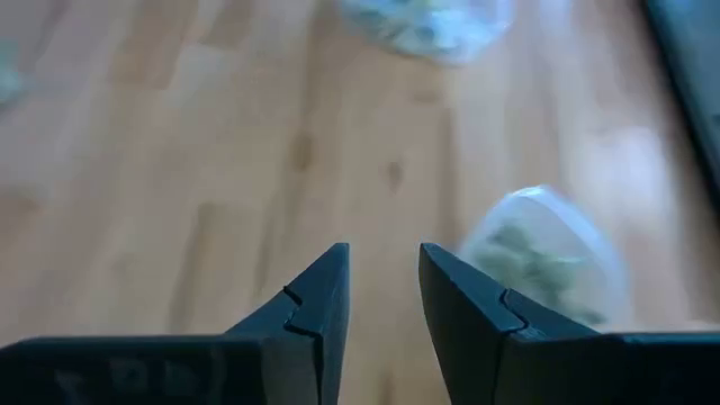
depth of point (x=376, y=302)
224mm

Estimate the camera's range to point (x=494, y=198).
273mm

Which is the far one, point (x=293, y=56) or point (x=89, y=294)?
point (x=293, y=56)

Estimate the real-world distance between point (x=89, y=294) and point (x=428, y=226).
204mm

